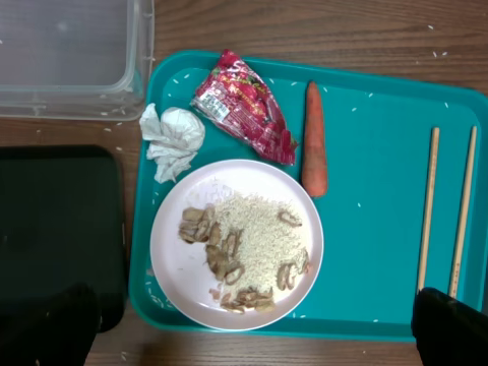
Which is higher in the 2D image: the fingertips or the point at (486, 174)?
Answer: the point at (486, 174)
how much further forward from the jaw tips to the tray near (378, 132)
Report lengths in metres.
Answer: 0.31
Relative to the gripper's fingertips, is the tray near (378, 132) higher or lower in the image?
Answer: higher
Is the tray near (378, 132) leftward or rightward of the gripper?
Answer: right
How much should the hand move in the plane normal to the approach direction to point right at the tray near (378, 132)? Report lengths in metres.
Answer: 0.14 to the right and 0.04 down
